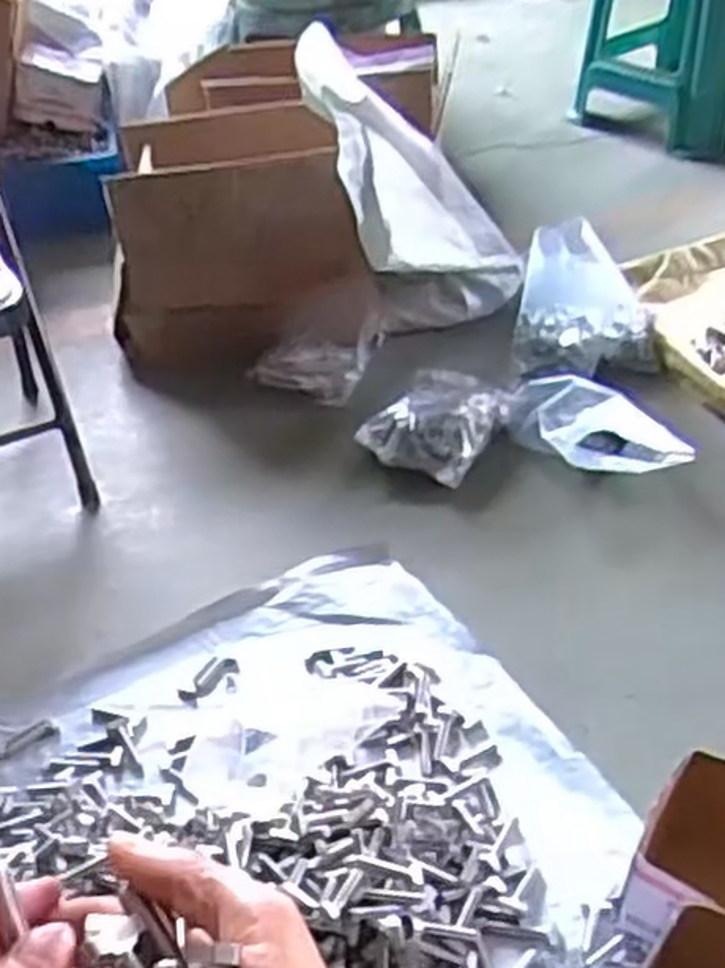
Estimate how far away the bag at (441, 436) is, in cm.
127.6
